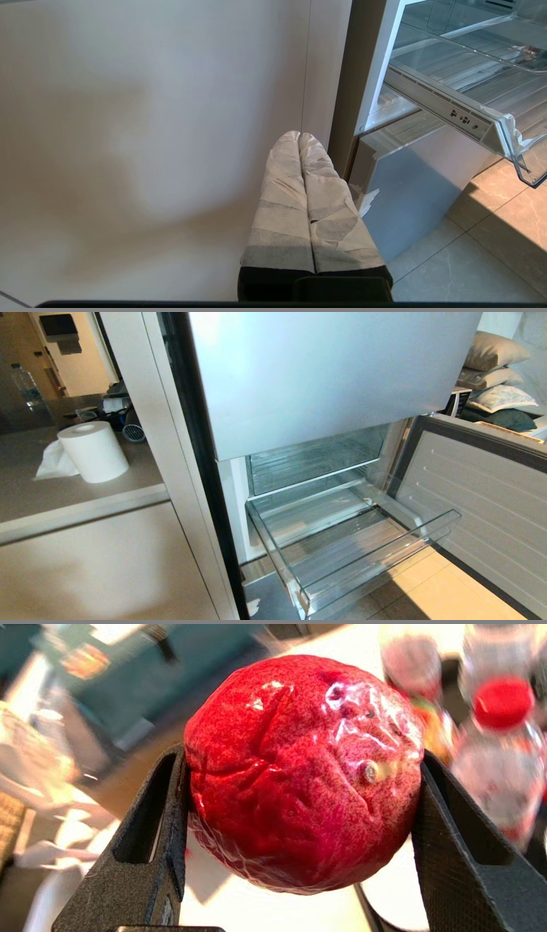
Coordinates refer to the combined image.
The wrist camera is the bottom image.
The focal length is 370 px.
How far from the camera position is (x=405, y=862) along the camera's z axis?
0.406 metres

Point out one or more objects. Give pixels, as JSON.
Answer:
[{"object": "round red fruit", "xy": [300, 774]}]

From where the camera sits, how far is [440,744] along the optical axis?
39.2cm

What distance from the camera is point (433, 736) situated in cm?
39.2

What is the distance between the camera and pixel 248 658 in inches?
19.28

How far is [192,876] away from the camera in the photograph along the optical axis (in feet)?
1.644

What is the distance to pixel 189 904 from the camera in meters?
0.483
